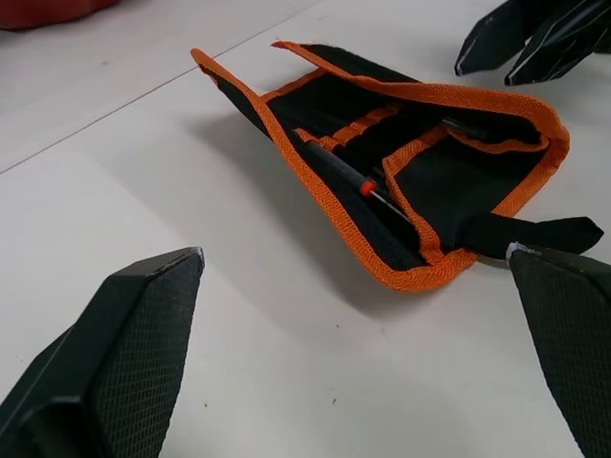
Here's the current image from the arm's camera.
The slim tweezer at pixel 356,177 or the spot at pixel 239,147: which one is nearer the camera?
The slim tweezer at pixel 356,177.
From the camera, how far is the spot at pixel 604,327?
0.069 metres.
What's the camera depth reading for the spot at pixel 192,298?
0.099 metres.
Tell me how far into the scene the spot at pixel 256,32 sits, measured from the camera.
0.350 metres.
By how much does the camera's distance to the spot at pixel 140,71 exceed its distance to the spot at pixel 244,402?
0.166 metres.
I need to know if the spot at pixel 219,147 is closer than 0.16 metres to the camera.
No.
